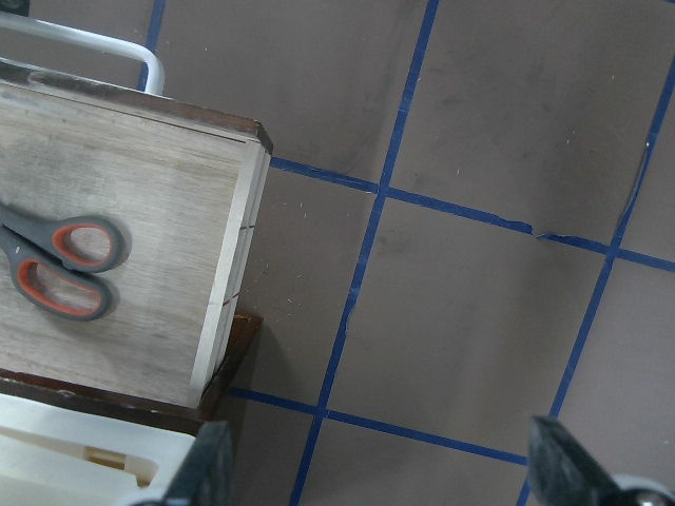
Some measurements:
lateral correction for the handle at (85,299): left
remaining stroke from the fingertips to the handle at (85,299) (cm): 20.1
